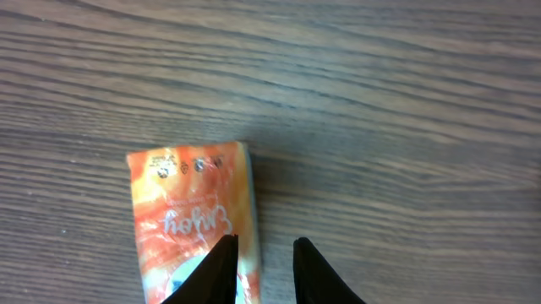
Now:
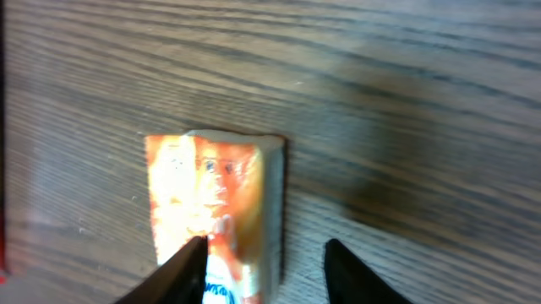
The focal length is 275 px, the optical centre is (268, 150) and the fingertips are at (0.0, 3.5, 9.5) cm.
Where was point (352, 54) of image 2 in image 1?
[267, 82]
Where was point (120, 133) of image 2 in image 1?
[46, 165]
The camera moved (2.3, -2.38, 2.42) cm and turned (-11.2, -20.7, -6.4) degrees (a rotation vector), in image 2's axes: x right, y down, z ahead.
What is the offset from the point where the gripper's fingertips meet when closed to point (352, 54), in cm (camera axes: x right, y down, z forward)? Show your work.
Same point in image 1: (267, 82)
Lens distortion: small
With the camera's turn undone = (267, 82) rotated by (11.2, 20.7, 6.4) degrees = (387, 19)
Disparity in x = 387 − 352 = 35 px
Pixels from centre = 387 − 268 = 119 px
Depth = (focal length × move right − pixels from centre × move ahead) ÷ disparity = (275 × 2.3 − 119 × 2.42) ÷ 35 = (632.5 − 287.98) ÷ 35 = 344.52 ÷ 35 = 9.8 cm
Right of the camera = (x − centre x) × depth ÷ focal length = (352 − 268) × 9.8 ÷ 275 = 3.0 cm
Down from the camera = (y − centre y) × depth ÷ focal length = (54 − 150) × 9.8 ÷ 275 = -3.4 cm
From the fingertips = (right, down, depth) − fingertips = (3.0, -3.4, 9.8) − (0.0, 3.5, 9.5) = (3.0, -6.9, 0.3) cm
Between the fingers? no
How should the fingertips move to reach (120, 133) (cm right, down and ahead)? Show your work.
Same point in image 1: (46, 165)
Lens distortion: small
With the camera's turn undone = (46, 165) rotated by (11.2, 20.7, 6.4) degrees = (178, 97)
Disparity in x = 178 − 120 = 58 px
Pixels from centre = 178 − 268 = -90 px
Depth = (focal length × move right − pixels from centre × move ahead) ÷ disparity = (275 × 2.3 − (-90) × 2.42) ÷ 58 = (632.5 − (-217.8)) ÷ 58 = 850.3 ÷ 58 = 14.7 cm
Right of the camera = (x − centre x) × depth ÷ focal length = (120 − 268) × 14.7 ÷ 275 = -7.9 cm
Down from the camera = (y − centre y) × depth ÷ focal length = (133 − 150) × 14.7 ÷ 275 = -0.9 cm
From the fingertips = (right, down, depth) − fingertips = (-7.9, -0.9, 14.7) − (0.0, 3.5, 9.5) = (-7.9, -4.4, 5.2) cm
Between the fingers? no
